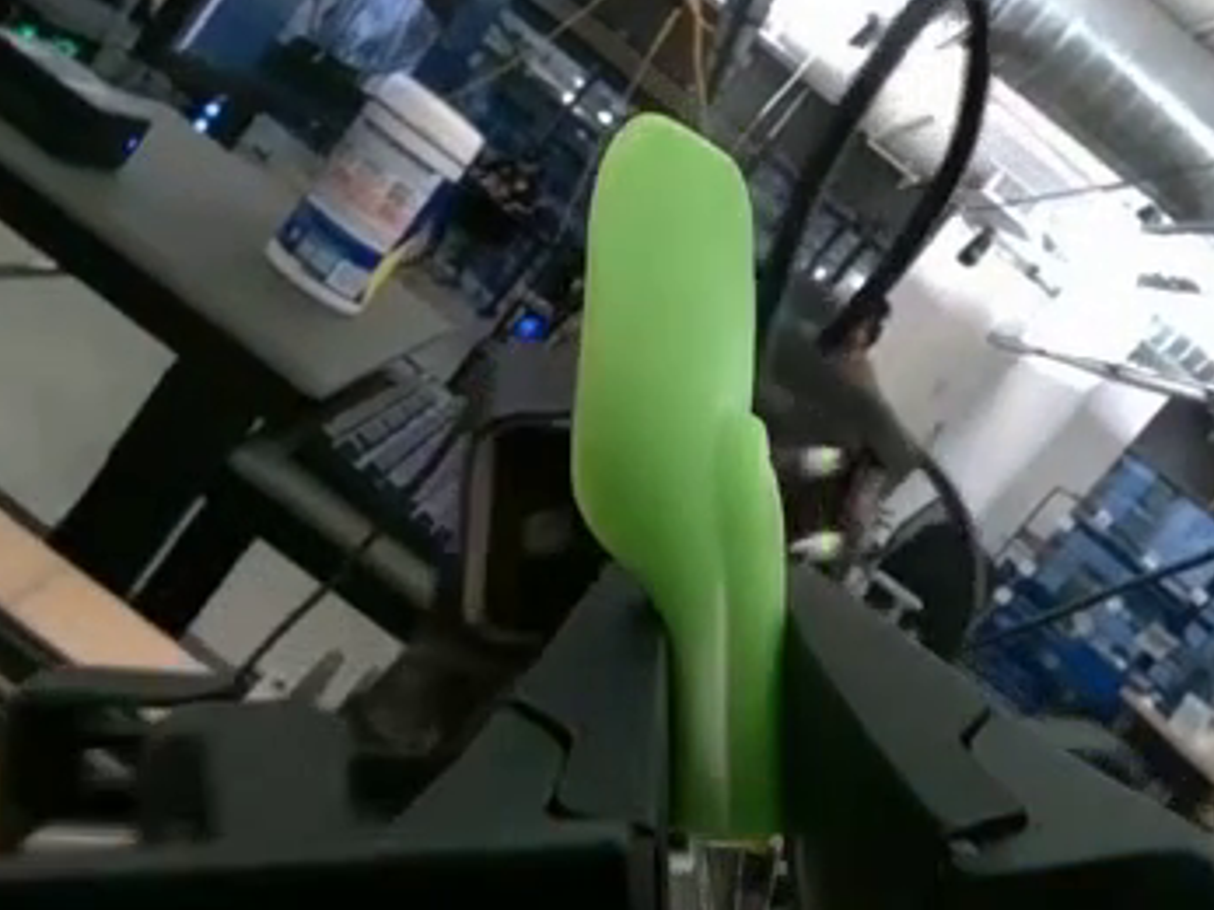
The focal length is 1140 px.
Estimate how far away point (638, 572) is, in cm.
9.6
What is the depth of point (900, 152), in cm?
479.0
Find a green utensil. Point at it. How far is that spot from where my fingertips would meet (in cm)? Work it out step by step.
Where the fingertips would meet: at (712, 608), depth ≈ 11.0 cm
Green utensil: at (680, 505), depth ≈ 9.4 cm
Forward = object depth - fingertip depth = 9.4 - 11.0 = -1.6 cm
Right of the fingertips ≈ -0.4 cm
Down from the fingertips ≈ -1.1 cm
Straight-line distance = sqrt(forward^2 + right^2 + down^2) = sqrt((-1.6)^2 + (-0.4)^2 + (-1.1)^2) = 2.0 cm
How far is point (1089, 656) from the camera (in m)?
4.940
